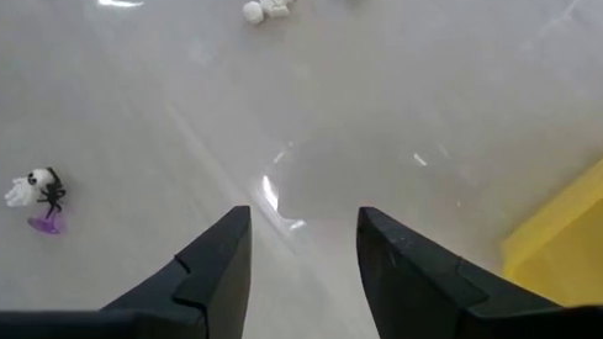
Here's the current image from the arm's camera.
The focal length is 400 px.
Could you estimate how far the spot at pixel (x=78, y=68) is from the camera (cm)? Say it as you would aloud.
twenty-six centimetres

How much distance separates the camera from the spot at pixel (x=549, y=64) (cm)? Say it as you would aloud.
twenty-two centimetres

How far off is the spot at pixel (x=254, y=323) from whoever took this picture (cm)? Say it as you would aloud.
twenty-five centimetres

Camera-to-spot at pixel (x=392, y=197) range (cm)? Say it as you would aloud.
twenty-three centimetres

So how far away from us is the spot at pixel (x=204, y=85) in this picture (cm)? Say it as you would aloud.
twenty-four centimetres

